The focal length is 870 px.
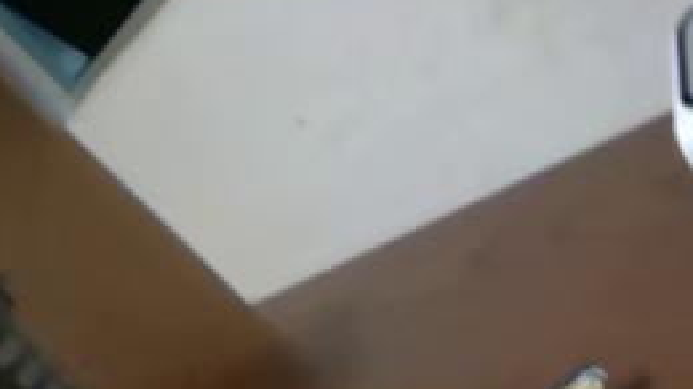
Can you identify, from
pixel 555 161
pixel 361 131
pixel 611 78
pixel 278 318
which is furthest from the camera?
pixel 278 318

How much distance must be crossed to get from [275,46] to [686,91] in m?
0.438

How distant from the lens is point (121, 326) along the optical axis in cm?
106.1

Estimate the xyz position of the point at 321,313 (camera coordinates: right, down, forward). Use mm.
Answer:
(-27, 120, 894)

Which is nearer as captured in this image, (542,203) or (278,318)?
(542,203)

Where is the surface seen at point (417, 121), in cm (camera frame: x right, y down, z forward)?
(6.6, -7.0, 81.9)

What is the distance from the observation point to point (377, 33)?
2.536 feet

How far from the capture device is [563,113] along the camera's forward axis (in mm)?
731

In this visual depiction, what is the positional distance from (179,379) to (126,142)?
0.303 metres

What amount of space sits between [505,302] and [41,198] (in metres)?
0.649

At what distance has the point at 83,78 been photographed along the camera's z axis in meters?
1.056

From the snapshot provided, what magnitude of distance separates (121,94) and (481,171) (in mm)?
454

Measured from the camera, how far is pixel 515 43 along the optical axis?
2.324 ft

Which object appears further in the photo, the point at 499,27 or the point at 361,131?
the point at 361,131

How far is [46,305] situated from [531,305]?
0.634 metres

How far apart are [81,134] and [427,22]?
1.849 feet

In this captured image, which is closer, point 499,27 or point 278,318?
point 499,27

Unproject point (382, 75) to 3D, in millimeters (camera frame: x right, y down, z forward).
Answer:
(33, -111, 801)

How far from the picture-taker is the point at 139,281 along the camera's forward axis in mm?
1096

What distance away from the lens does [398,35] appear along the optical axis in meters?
0.763

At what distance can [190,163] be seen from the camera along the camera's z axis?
104.3cm

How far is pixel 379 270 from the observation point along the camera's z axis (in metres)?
0.866

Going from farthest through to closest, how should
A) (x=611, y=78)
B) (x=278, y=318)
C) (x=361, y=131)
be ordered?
(x=278, y=318)
(x=361, y=131)
(x=611, y=78)
